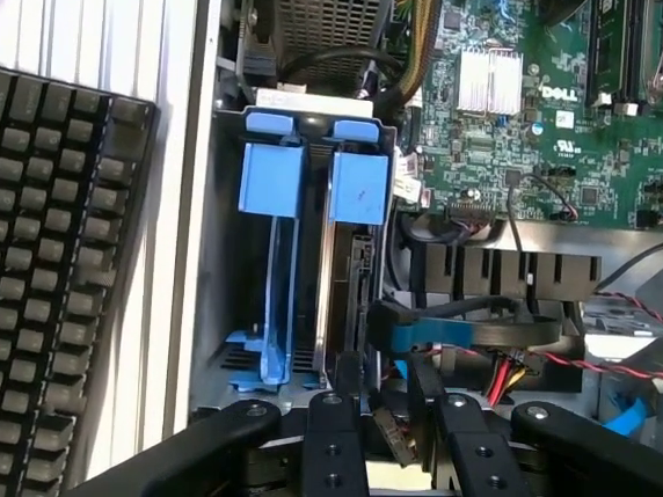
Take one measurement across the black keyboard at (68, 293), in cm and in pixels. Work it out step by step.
True span ≈ 23.9 cm
Endpoints: (68, 85), (68, 453)
Span in the image = 453 - 85 = 368 px
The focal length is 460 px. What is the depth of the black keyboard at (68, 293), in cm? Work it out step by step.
Distance from the camera = focal length · true span / span in the image = 460 · 23.9 / 368 = 29.9 cm
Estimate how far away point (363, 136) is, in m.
0.17
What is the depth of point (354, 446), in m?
0.09
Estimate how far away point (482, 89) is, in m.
0.31
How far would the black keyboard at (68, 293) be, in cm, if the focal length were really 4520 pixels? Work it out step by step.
Distance from the camera = focal length · true span / span in the image = 4520 · 23.9 / 368 = 293.6 cm
